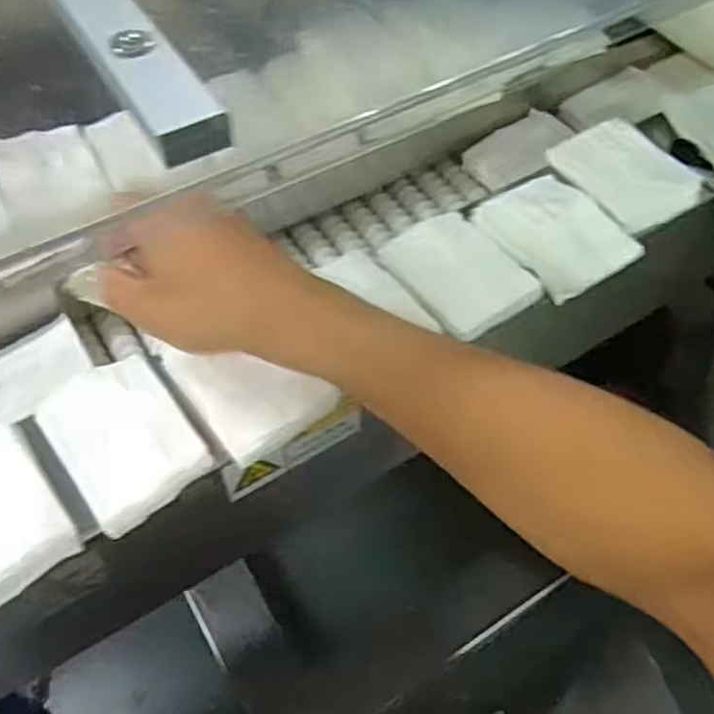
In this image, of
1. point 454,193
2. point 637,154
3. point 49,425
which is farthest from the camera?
point 454,193

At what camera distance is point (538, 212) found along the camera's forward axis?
546 mm

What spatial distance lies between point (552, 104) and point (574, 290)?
28.5 centimetres

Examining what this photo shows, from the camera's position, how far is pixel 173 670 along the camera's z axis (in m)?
1.376

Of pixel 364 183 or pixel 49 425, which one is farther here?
pixel 364 183

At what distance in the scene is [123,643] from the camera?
1.416 m

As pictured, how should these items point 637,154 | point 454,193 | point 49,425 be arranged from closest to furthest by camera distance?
point 49,425 → point 637,154 → point 454,193

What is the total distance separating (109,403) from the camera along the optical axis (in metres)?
0.445

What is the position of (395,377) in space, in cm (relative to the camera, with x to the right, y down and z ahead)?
(1.8, 1.0, 36.4)

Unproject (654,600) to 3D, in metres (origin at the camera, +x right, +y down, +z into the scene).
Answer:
(0.140, 0.115, 0.359)

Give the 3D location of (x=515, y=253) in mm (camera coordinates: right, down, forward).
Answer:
(114, -76, 534)

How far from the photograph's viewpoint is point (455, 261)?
53.8 cm

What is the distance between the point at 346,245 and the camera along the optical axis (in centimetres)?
64.6

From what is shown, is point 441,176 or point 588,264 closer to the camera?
point 588,264

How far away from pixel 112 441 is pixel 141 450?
0.069ft

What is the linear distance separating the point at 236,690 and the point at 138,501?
0.792m

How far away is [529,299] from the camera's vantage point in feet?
1.686

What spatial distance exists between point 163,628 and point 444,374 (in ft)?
4.374

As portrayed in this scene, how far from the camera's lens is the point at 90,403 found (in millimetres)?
445

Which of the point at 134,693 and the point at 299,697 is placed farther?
the point at 134,693

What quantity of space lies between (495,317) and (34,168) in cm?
37.0

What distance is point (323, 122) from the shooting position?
1.988 feet

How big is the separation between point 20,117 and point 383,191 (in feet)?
1.132
